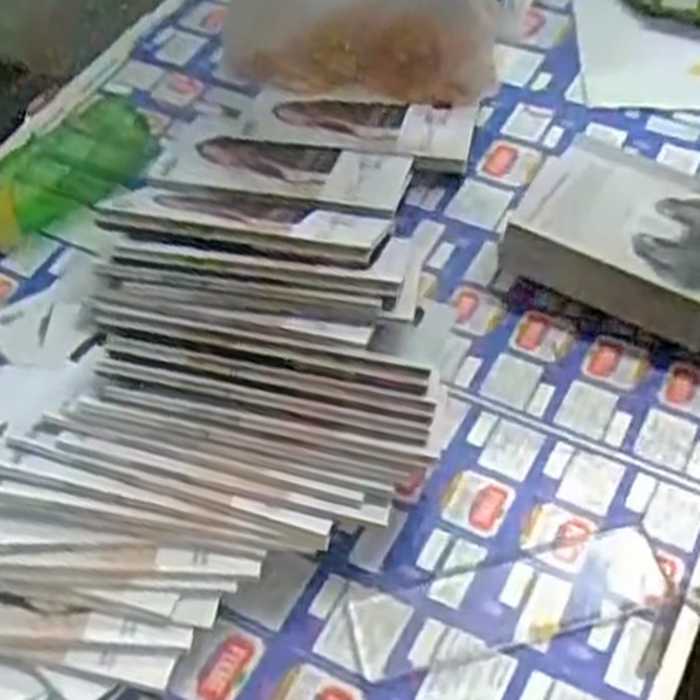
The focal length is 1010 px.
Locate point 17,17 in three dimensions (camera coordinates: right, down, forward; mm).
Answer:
(-276, -277, 837)

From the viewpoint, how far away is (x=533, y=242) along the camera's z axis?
635 mm

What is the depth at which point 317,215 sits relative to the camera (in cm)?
66.3

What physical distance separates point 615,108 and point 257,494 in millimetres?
449

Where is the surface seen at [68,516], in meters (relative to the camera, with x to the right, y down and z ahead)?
(-0.143, 0.084, 0.523)

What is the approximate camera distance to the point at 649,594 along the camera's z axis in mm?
526

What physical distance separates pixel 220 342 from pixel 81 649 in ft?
0.547

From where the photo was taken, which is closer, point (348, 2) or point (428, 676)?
point (428, 676)

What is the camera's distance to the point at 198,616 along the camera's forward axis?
0.515 metres

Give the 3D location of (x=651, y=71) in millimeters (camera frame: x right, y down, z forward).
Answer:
(247, -229, 813)

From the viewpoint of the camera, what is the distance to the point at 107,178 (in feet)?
2.537

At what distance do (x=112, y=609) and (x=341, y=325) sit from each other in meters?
0.204

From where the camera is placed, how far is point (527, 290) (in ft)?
2.143

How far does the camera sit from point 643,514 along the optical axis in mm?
556

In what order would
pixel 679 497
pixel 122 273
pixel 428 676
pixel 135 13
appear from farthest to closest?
pixel 135 13
pixel 122 273
pixel 679 497
pixel 428 676

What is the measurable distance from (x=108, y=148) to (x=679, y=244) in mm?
424

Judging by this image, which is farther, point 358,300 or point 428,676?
point 358,300

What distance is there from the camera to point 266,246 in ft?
2.032

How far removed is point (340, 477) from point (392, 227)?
22.1 centimetres

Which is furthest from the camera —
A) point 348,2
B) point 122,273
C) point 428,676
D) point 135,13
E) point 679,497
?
point 135,13

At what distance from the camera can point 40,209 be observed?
75.5 cm

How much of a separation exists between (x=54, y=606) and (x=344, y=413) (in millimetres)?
175

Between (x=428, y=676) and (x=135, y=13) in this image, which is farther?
(x=135, y=13)
